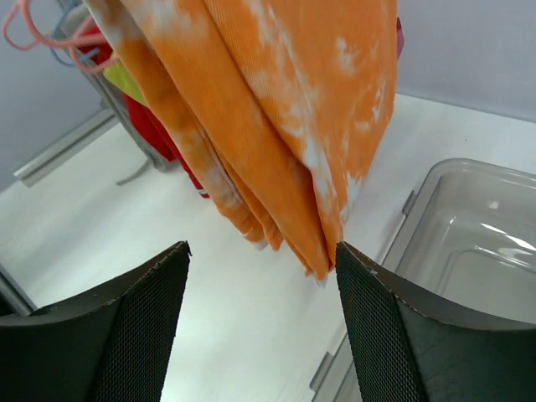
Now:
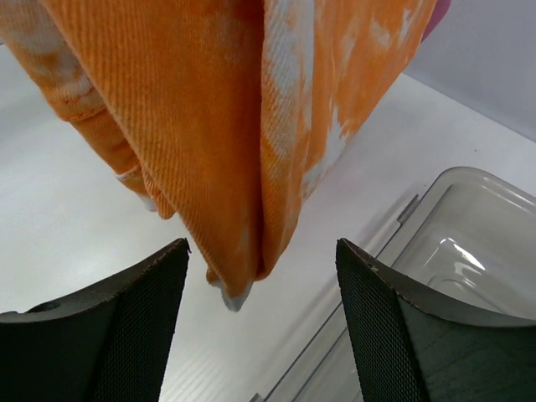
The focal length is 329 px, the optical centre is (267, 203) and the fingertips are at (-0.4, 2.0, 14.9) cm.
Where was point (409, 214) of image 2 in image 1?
[411, 206]
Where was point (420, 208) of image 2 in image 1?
[420, 199]
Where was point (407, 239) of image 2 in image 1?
[414, 227]
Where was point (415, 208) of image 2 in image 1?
[415, 200]
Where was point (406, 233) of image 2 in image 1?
[412, 221]
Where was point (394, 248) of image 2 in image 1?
[405, 234]
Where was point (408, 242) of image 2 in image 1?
[415, 229]
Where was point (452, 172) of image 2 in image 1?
[438, 166]
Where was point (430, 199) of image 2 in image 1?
[427, 191]
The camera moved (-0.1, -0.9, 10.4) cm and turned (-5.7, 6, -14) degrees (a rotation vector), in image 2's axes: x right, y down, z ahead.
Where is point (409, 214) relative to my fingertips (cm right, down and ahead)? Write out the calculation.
Match in image 1: (411, 206)
Lens distortion: small
With the camera's turn undone = (411, 206) rotated by (5.7, -6, 14) degrees = (371, 203)
Shift in x = 371 - 409 = -38 px
Pixels from centre = 371 - 267 = 104 px
Depth = (focal length * move right - pixels from centre * move ahead) / shift = (329 * (-0.1) - 104 * 10.4) / (-38) = (-32.9 - 1081.6) / (-38) = -1114.5 / (-38) = 29.3 cm
Right of the camera = (x - centre x) * depth / focal length = (409 - 267) * 29.3 / 329 = 12.6 cm
Down from the camera = (y - centre y) * depth / focal length = (214 - 203) * 29.3 / 329 = 1.0 cm
From the fingertips = (right, down, depth) - fingertips = (12.6, 1.0, 29.3) - (-0.4, 2.0, 14.9) = (13.0, -1.0, 14.4) cm
Would closing now pinch that exact spot? no
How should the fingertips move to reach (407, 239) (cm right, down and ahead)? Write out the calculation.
Match in image 1: (414, 227)
Lens distortion: small
With the camera's turn undone = (414, 227) rotated by (5.7, -6, 14) degrees = (368, 223)
Shift in x = 368 - 407 = -39 px
Pixels from centre = 368 - 267 = 101 px
Depth = (focal length * move right - pixels from centre * move ahead) / shift = (329 * (-0.1) - 101 * 10.4) / (-39) = (-32.9 - 1050.4) / (-39) = -1083.3 / (-39) = 27.8 cm
Right of the camera = (x - centre x) * depth / focal length = (407 - 267) * 27.8 / 329 = 11.8 cm
Down from the camera = (y - centre y) * depth / focal length = (239 - 203) * 27.8 / 329 = 3.0 cm
From the fingertips = (right, down, depth) - fingertips = (11.8, 3.0, 27.8) - (-0.4, 2.0, 14.9) = (12.2, 1.0, 12.9) cm
Would closing now pinch that exact spot? no
